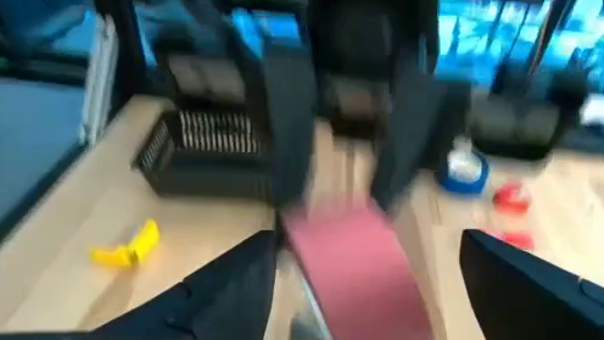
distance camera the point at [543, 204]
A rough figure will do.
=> Approximately 0.46 m.
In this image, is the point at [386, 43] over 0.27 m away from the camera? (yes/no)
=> No.
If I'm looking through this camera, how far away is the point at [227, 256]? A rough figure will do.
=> Approximately 0.09 m.
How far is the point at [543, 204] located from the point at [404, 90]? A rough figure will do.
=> Approximately 0.41 m.
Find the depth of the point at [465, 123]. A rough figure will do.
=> Approximately 0.15 m.
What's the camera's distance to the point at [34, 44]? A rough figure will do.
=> Approximately 0.65 m.
